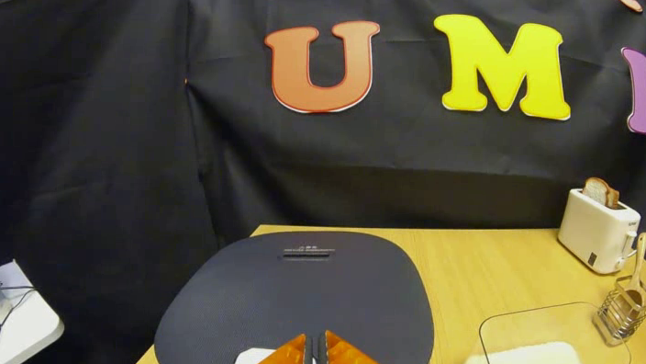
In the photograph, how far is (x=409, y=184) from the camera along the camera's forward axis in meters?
0.67

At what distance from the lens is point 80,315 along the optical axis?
0.54 metres

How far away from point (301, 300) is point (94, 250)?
74.2 centimetres

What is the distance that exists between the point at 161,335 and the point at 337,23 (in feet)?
2.51

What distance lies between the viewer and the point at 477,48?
1.731 feet

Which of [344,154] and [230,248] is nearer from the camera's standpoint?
[230,248]

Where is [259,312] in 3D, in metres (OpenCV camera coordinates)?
(-0.044, 0.099, 0.177)

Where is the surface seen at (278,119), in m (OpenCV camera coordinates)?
(-0.111, -0.181, 0.716)

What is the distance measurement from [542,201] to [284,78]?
29.01 inches

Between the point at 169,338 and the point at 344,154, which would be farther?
the point at 344,154

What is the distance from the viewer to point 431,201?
26.51 inches

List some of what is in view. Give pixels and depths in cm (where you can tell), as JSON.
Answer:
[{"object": "wire chopstick holder", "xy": [620, 312]}, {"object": "white toaster", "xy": [596, 229]}, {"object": "rice cooker", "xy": [295, 300], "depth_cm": 19.0}, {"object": "wooden spoon", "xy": [641, 246]}, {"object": "small side table", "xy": [9, 323]}, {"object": "pale button", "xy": [250, 359]}]

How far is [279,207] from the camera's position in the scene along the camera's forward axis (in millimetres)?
809

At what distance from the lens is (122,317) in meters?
0.65

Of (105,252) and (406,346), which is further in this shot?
(105,252)

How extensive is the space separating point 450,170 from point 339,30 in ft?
1.53

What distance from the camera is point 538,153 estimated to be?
54.2 centimetres

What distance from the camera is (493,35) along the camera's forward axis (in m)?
0.50
